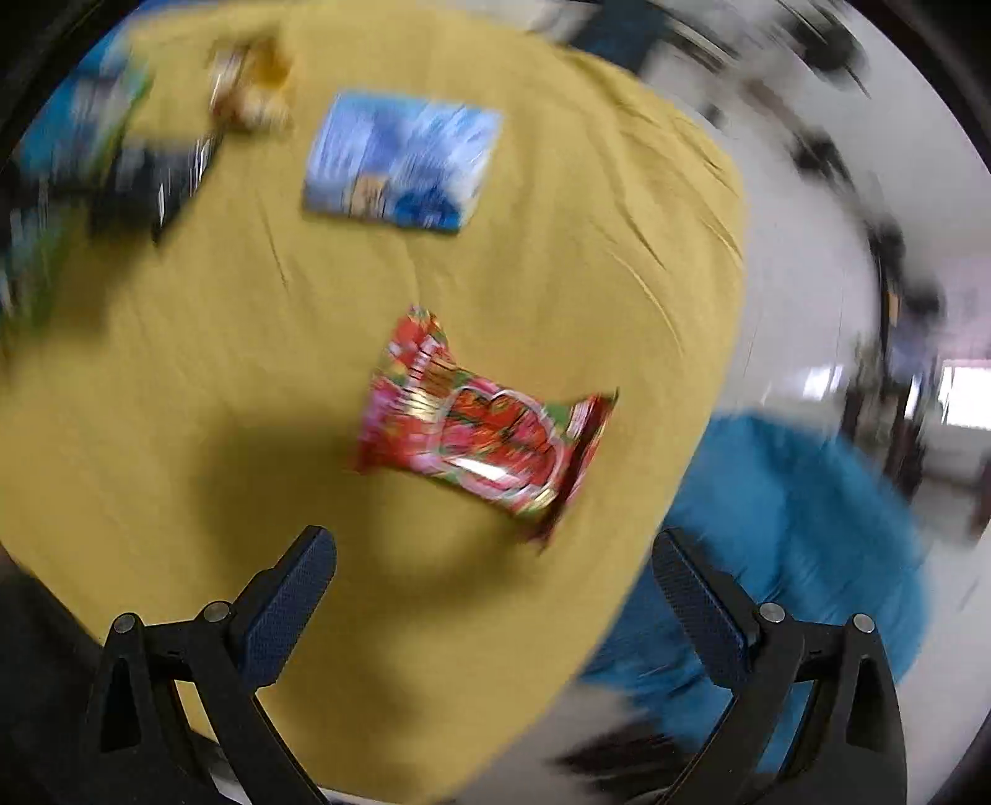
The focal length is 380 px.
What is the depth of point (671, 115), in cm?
20.1
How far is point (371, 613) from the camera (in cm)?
20.6
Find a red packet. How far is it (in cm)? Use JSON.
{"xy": [487, 434], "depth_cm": 19.8}
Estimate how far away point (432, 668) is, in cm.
21.6
